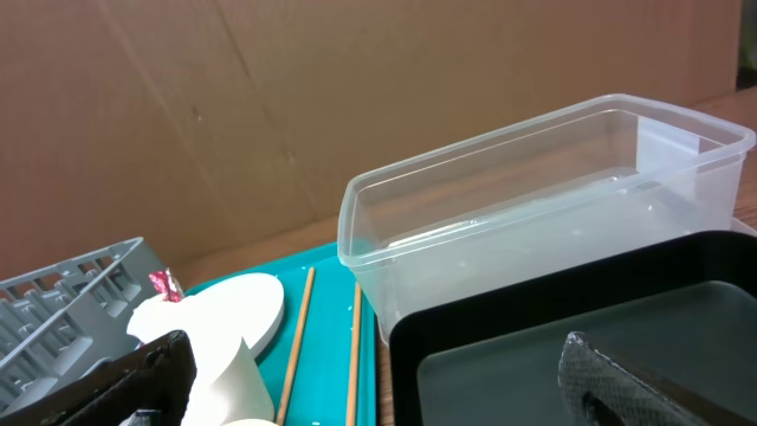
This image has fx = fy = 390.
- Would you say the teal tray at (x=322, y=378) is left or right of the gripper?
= left
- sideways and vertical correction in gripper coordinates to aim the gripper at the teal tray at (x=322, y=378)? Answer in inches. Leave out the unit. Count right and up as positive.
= (-1.9, -8.0)
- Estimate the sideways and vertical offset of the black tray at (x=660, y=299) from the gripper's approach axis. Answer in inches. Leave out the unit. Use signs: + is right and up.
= (+8.5, -4.4)
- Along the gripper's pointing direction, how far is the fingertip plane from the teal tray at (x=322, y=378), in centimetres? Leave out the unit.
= 17.4
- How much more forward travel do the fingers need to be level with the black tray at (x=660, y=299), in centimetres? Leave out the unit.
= 16.6
